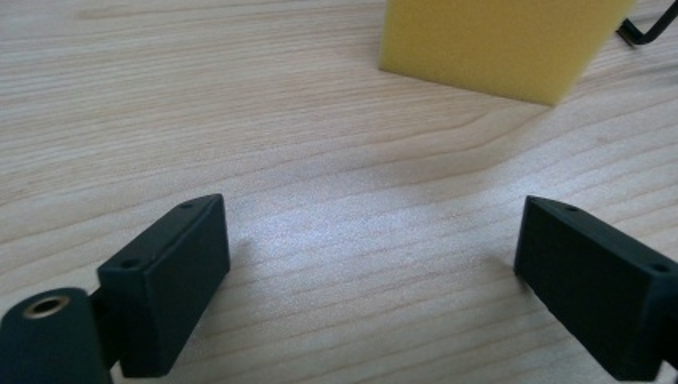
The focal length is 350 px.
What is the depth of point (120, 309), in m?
0.06
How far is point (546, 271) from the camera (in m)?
0.08
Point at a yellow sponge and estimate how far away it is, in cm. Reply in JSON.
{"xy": [512, 48], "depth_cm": 11.5}
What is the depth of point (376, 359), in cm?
9.1
